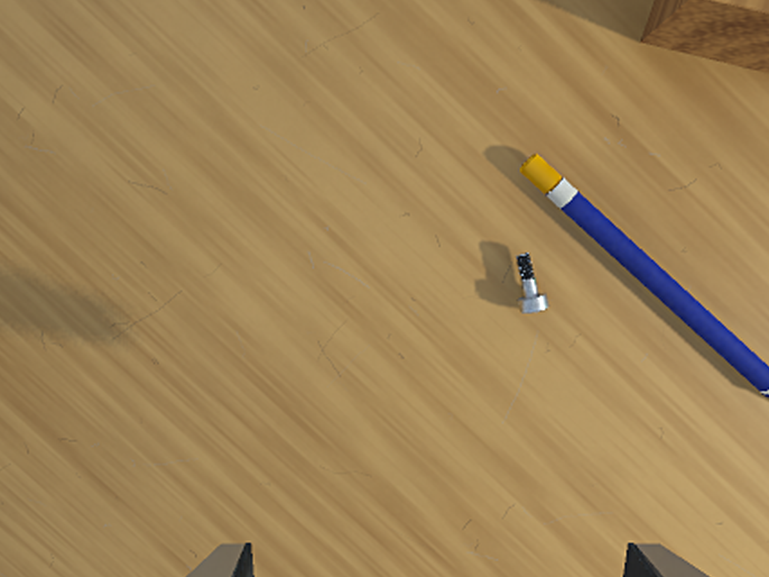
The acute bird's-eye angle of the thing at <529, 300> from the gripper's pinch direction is 75°.
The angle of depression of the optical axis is 83°.
